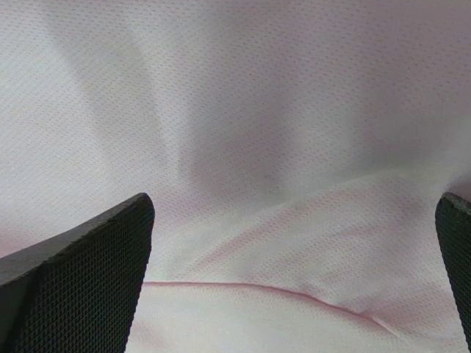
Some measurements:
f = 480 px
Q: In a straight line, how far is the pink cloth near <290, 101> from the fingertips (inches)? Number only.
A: 1.2
